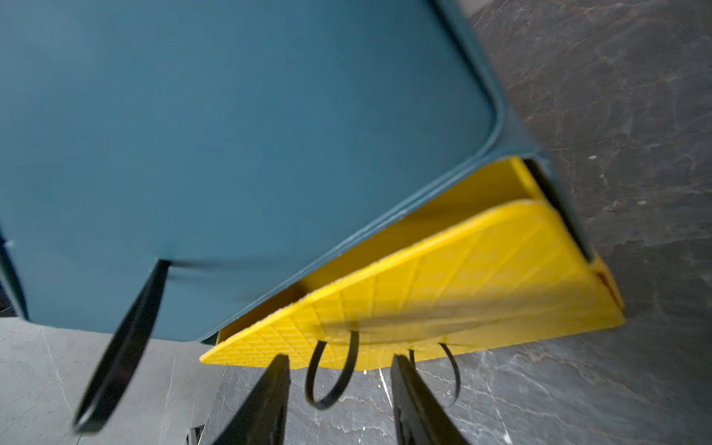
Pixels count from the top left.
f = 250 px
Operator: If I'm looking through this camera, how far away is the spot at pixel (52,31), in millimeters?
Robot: Approximately 34mm
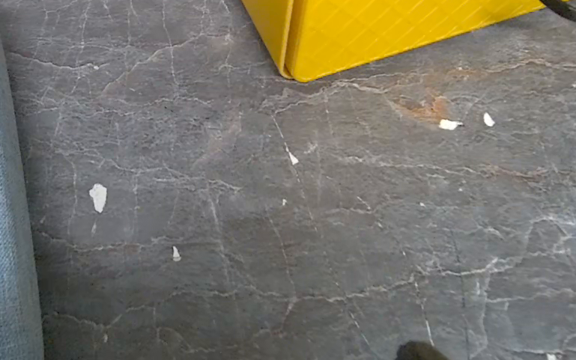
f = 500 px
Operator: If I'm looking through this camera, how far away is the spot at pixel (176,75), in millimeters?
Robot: Approximately 200mm
